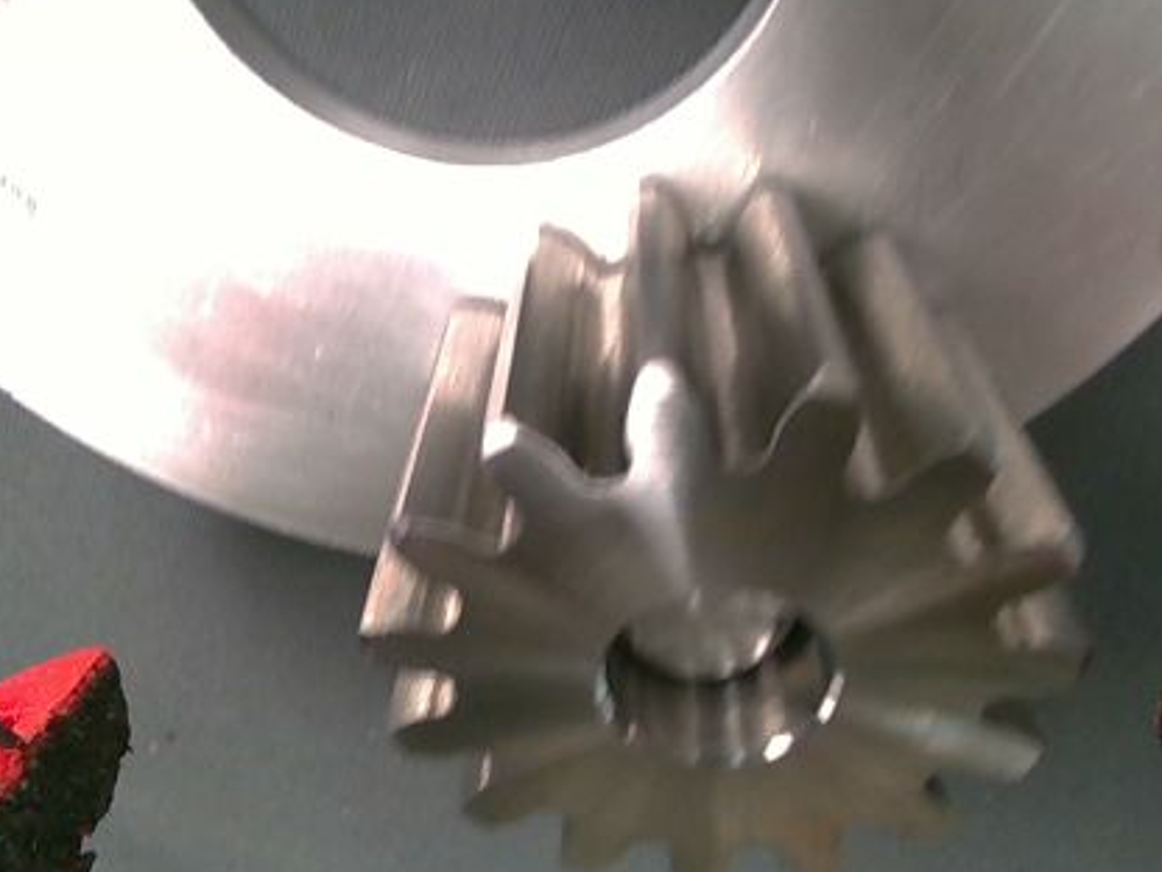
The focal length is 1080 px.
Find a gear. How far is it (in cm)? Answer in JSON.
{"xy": [727, 549], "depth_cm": 7.0}
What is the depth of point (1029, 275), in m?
0.089
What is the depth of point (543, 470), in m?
0.067
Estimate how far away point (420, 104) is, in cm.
9.0
